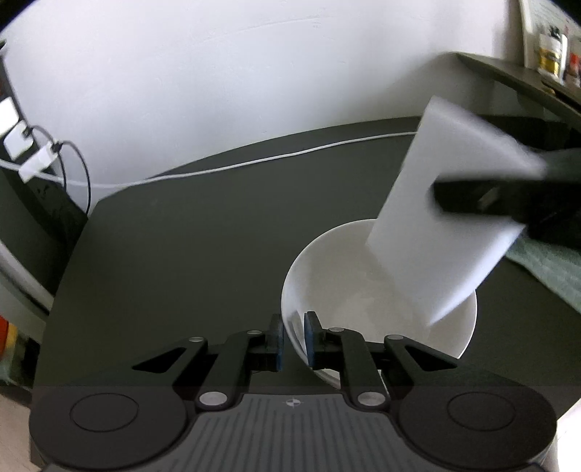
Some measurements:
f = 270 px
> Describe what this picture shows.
A black gripper is in the foreground over a dark tabletop, where a round white dish has a blurry white object standing in or over it, with a pale wall and a white cable behind.
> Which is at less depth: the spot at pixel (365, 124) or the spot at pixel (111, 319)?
spot at pixel (111, 319)
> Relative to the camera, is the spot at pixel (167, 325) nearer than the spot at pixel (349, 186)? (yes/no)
yes
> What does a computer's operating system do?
It manages the computer's hardware and lets other programs run on it.
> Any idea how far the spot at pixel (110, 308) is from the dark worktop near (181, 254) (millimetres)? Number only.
123
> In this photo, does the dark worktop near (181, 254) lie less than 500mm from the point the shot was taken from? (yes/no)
yes
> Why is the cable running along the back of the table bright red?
The cable along the back of the table is white, not red.
